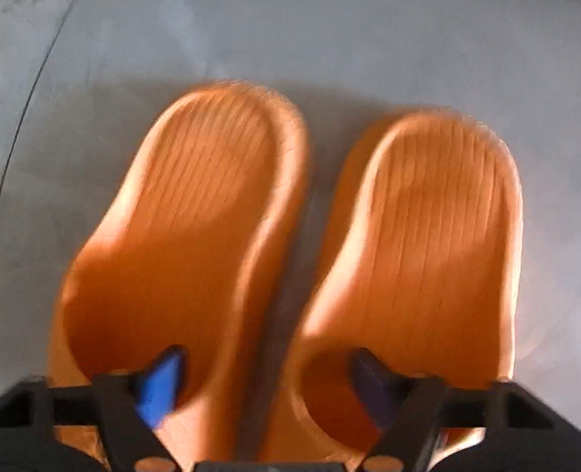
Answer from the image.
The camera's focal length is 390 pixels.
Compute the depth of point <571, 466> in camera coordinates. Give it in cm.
4.7 cm
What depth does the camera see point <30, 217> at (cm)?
25.1 cm
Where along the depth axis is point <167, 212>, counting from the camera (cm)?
17.5 cm
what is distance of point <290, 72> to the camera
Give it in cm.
24.0 cm
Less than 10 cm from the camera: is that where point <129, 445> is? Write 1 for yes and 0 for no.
1
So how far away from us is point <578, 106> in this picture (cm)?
21.9 cm
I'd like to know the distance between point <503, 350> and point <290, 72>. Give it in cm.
20.5 cm
